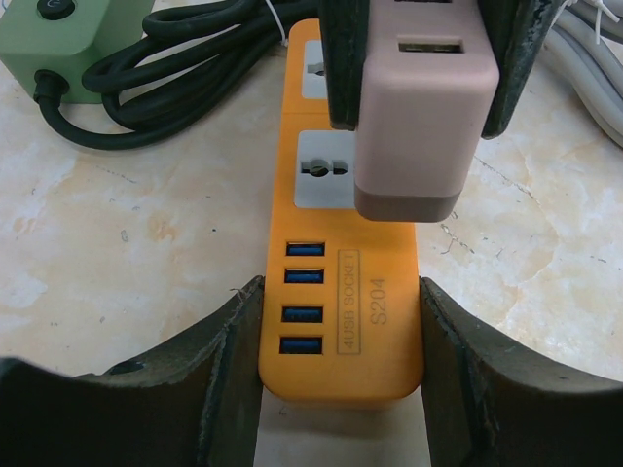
Measured from the camera, the spot at pixel (527, 189) is 0.179 m away.
From the spot at pixel (157, 139) to the spot at pixel (332, 236) it is 0.103 m.
In camera coordinates, the spot at pixel (488, 228) has a depth of 0.171 m.
The distance between the lens and the spot at pixel (431, 19) is 0.081 m.
The spot at pixel (157, 139) is more remote from the camera than the spot at pixel (332, 236) by 0.055 m.
The estimated distance from the spot at pixel (134, 78) to the spot at pixel (58, 305) is 0.097 m.
From where the picture was taken, the spot at pixel (58, 305) is about 0.166 m away.
